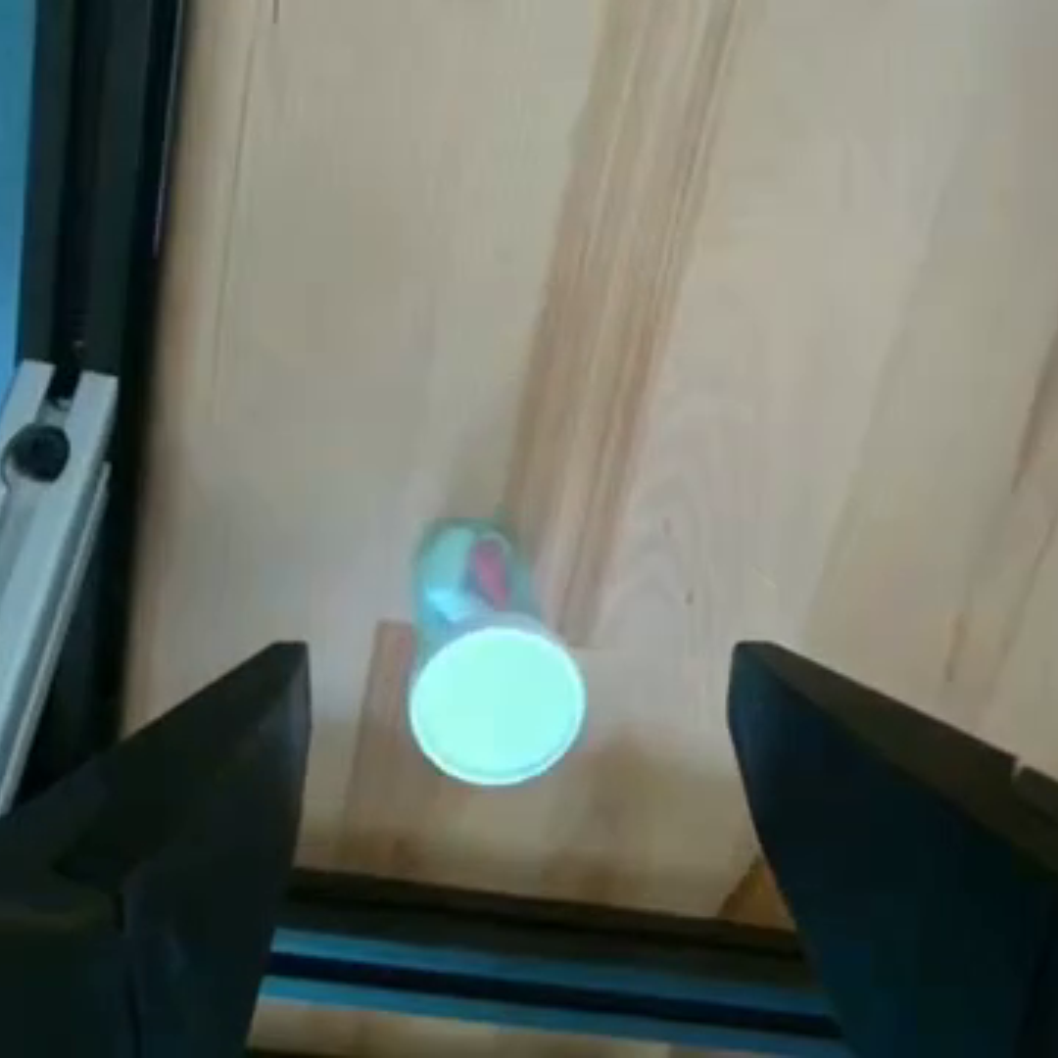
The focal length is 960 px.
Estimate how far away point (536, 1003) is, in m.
0.209
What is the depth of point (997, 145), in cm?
18.2
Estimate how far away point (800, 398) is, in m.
0.197
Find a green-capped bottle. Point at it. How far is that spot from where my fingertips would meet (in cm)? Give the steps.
Where the fingertips would meet: pixel (538, 684), depth ≈ 10.9 cm
Green-capped bottle: pixel (495, 700), depth ≈ 14.3 cm
Ahead = object depth - fingertip depth = 14.3 - 10.9 = 3.4 cm
Right of the fingertips ≈ -0.3 cm
Down from the fingertips ≈ 0.8 cm
Total distance = √(ahead² + right² + down²) = √(3.4² + (-0.3)² + 0.8²) = 3.5 cm
